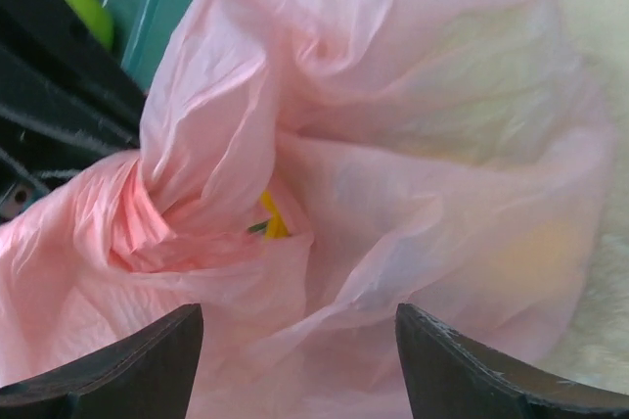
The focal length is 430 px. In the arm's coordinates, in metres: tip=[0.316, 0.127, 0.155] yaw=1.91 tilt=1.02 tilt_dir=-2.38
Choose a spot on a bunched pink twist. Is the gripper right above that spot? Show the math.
Bunched pink twist: pixel (157, 220)
Going straight down, the gripper lands at: (423, 297)
Offset right in the picture ≈ -0.023 m
Offset up in the picture ≈ 0.031 m
Picture right, in the arm's axes = (cos(yaw), sin(yaw)) = (cos(1.91), sin(1.91)) = (-0.333, 0.943)
Picture up, in the arm's axes = (-sin(yaw), cos(yaw)) = (-0.943, -0.333)
Move = offset right · picture right + offset up · picture up = -0.023 · (-0.333, 0.943) + 0.031 · (-0.943, -0.333) = (-0.022, -0.032) m
New position = tip + move = (0.316, 0.127) + (-0.022, -0.032) = (0.294, 0.095) m
Distance to move = √((-0.022)² + (-0.032)²) = 0.039 m
Lined up (within 0.02 m)? 0.039 ≥ 0.02, so no
